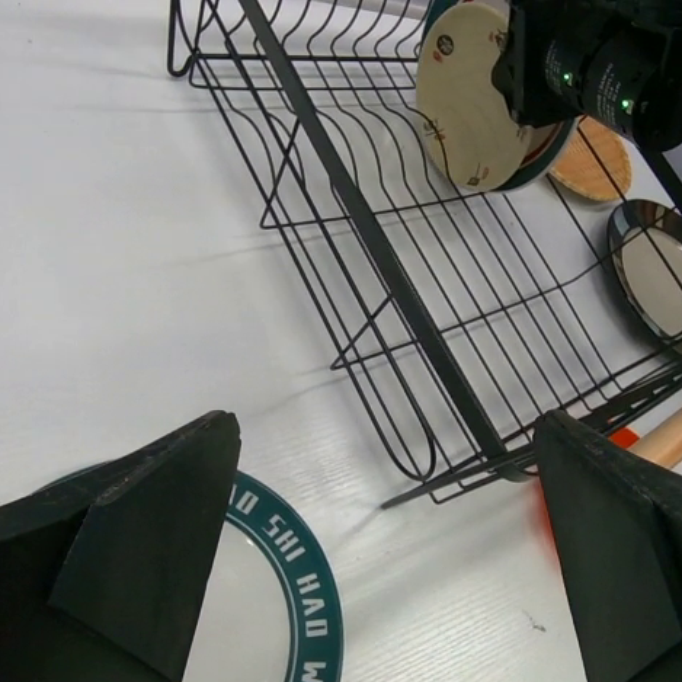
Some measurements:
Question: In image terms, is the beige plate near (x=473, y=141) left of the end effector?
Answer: no

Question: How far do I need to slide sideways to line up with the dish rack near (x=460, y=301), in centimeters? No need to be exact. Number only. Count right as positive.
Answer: 5

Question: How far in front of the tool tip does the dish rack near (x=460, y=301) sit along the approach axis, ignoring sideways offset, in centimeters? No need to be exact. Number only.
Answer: 27

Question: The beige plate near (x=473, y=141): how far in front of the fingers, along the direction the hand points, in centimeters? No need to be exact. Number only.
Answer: 39

